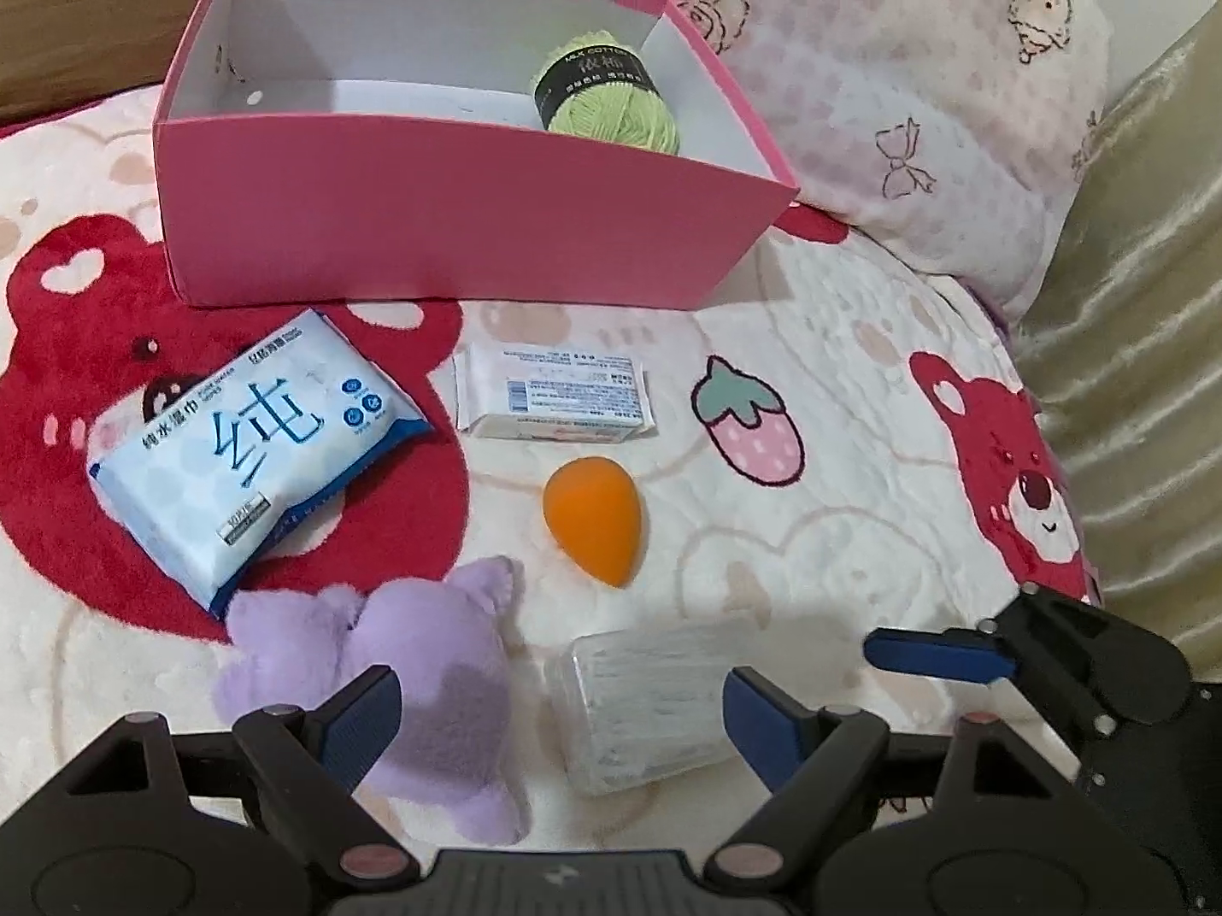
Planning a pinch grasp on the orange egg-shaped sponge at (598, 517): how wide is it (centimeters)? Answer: About 5.2 cm.
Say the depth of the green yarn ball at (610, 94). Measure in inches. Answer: About 11.9 in.
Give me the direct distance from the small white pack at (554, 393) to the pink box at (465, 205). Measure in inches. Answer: About 3.6 in.
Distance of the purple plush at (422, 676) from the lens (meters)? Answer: About 0.195 m.
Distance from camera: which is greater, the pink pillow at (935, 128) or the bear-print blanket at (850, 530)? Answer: The pink pillow.
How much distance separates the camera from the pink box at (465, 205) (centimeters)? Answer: About 23.5 cm.
